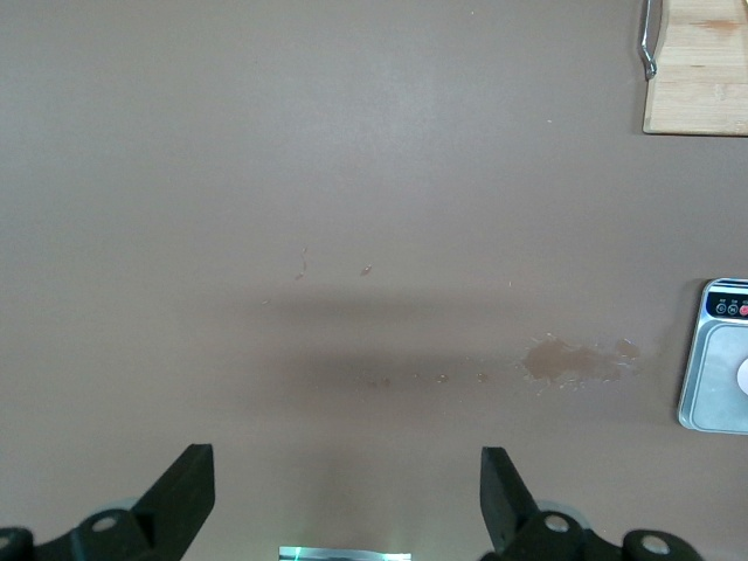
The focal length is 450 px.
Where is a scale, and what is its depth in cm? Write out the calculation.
Position in the image: (715, 385)
Endpoints: (713, 281), (713, 431)
Size in the image = 431 - 281 = 150 px
True size ~ 19.7 cm
Depth = focal length * true size / size in the image = 450 * 19.7 / 150 = 59.1 cm
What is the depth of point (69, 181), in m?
0.57
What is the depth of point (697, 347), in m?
0.57
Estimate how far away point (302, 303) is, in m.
0.59
